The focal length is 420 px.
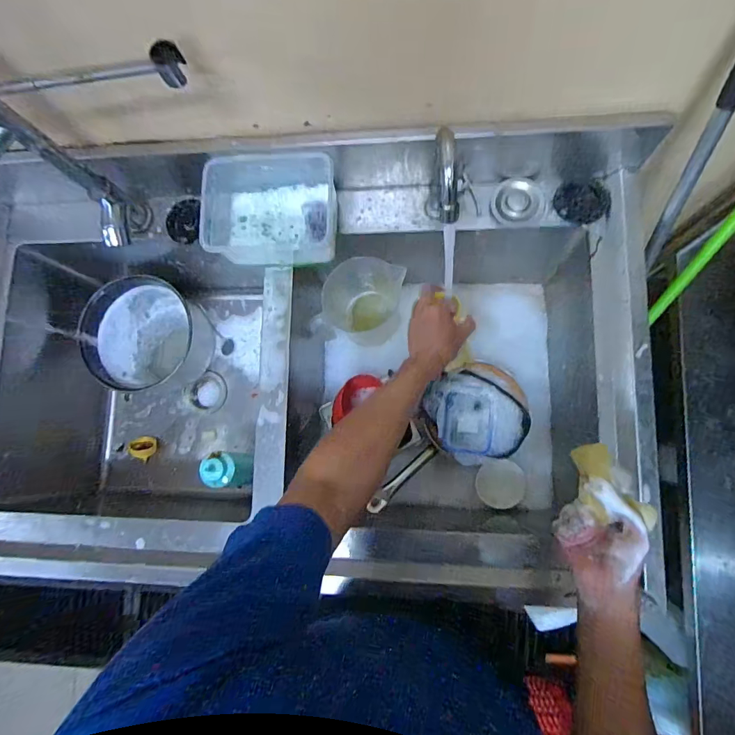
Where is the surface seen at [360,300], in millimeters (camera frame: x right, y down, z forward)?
(-11, -148, 949)

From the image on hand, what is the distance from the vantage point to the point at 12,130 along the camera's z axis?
23.58 inches

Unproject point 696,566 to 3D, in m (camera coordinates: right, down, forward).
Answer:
(0.666, 0.402, 0.794)

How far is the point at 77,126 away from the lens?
2.169ft

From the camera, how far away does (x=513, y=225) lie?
2.316ft

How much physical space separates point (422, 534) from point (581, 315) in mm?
455

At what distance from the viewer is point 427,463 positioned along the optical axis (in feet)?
2.79

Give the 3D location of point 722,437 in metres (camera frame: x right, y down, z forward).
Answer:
(0.726, 0.144, 0.811)

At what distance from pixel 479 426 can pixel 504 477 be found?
0.462 feet

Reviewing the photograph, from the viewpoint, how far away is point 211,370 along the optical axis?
3.498 ft

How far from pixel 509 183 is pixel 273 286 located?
1.425 ft

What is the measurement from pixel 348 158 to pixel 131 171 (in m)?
0.38

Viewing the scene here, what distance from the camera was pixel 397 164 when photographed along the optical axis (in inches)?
27.17

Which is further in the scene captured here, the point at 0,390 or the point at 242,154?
the point at 0,390

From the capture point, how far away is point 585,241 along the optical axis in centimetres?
68.2

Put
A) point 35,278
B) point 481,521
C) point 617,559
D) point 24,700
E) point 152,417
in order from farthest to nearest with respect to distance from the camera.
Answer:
point 152,417
point 35,278
point 481,521
point 24,700
point 617,559

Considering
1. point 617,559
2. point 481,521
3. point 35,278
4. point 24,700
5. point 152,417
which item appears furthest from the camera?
point 152,417

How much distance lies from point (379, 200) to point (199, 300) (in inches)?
20.98

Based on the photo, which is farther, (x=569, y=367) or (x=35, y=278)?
(x=35, y=278)

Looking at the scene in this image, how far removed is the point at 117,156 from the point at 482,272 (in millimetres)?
723

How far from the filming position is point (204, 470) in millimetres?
773

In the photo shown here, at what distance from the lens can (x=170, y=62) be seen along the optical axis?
1.597ft

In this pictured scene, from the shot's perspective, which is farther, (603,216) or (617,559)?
(603,216)
